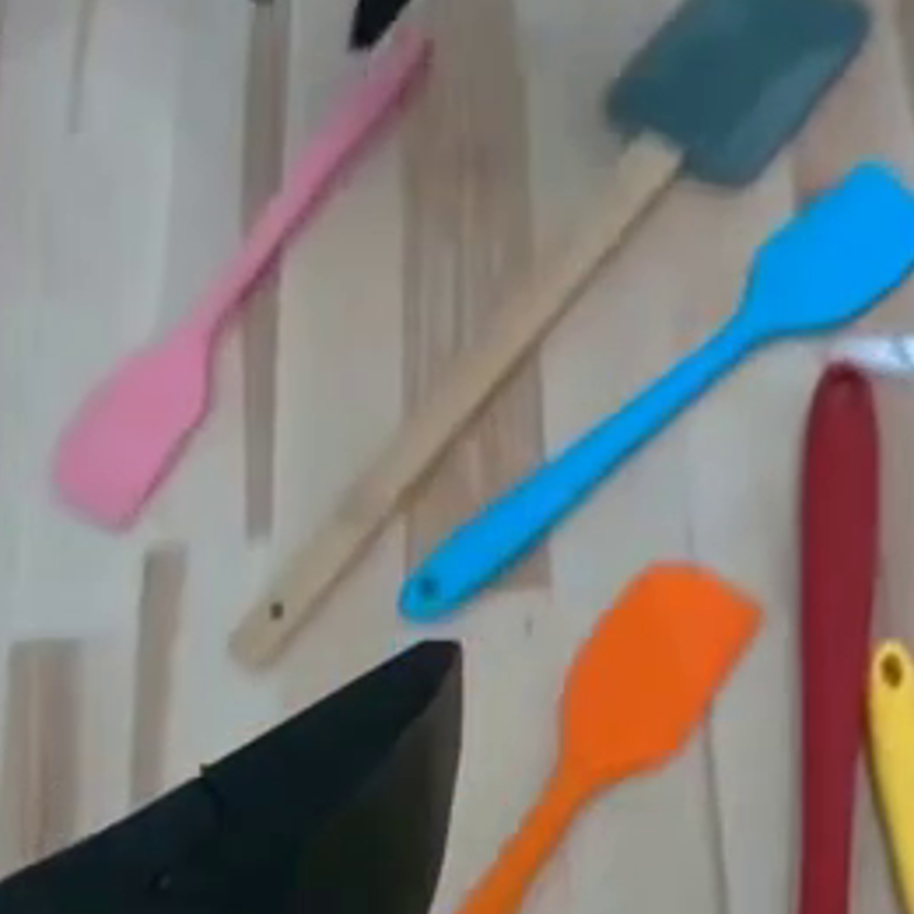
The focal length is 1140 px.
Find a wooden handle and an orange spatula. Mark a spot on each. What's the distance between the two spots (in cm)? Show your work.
Wooden handle: pixel (646, 169), depth ≈ 38.2 cm
Orange spatula: pixel (656, 660), depth ≈ 32.9 cm
Gap across the image ≈ 15.7 cm
Depth gap = 38.2 - 32.9 = 5.3 cm
Straight-line distance = sqrt(gap across the image^2 + depth gap^2) = sqrt(15.7^2 + 5.3^2) = 16.6 cm
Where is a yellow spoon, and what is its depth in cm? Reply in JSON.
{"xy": [905, 747], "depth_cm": 30.4}
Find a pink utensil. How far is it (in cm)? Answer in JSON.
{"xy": [141, 414], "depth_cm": 38.1}
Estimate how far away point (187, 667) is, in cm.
35.0
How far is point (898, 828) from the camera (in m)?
0.300
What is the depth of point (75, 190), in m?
0.417
